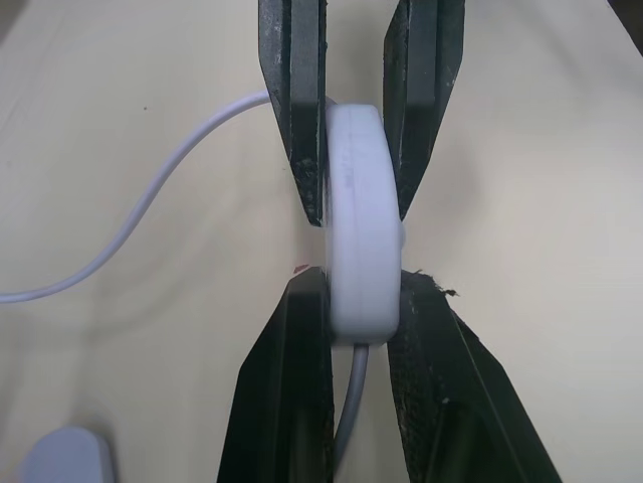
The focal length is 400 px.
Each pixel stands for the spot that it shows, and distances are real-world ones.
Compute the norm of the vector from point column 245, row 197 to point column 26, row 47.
25.7 cm
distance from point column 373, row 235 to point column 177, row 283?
12.5 cm
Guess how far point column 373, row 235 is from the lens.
7.4 cm
